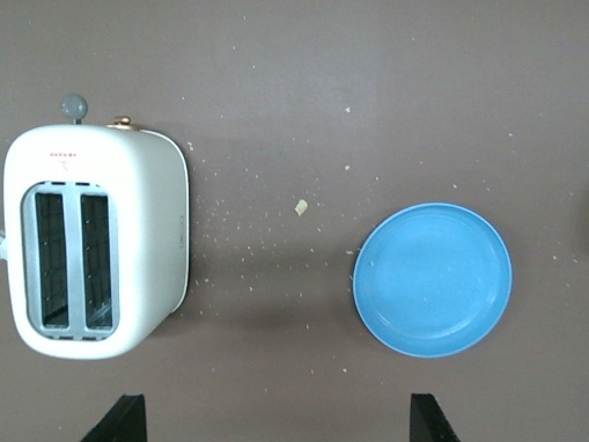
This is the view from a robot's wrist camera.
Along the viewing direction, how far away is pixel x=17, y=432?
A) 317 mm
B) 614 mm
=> B
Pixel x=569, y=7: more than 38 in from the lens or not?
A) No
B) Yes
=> A
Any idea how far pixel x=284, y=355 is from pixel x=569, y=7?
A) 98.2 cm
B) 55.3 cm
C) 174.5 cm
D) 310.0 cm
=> B
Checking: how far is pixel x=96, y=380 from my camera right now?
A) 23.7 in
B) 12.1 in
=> A
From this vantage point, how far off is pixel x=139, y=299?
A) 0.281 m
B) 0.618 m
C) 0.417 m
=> C
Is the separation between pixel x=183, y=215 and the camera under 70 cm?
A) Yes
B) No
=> A
